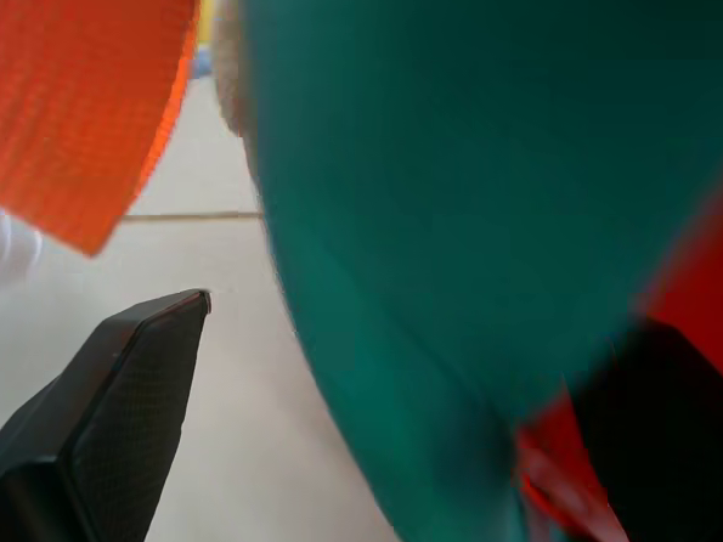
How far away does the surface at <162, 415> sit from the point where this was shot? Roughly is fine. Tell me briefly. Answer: Along the camera's viewing axis, the surface at <162, 415> is 8 centimeters out.
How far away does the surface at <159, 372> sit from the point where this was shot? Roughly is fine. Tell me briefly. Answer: Along the camera's viewing axis, the surface at <159, 372> is 7 centimeters out.
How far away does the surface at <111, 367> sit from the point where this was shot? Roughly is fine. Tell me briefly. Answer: Along the camera's viewing axis, the surface at <111, 367> is 6 centimeters out.
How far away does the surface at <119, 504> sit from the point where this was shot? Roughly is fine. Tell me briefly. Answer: Along the camera's viewing axis, the surface at <119, 504> is 6 centimeters out.
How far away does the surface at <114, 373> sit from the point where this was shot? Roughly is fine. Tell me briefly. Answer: Along the camera's viewing axis, the surface at <114, 373> is 6 centimeters out.
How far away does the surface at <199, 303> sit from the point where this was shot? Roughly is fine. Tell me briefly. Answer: Along the camera's viewing axis, the surface at <199, 303> is 10 centimeters out.
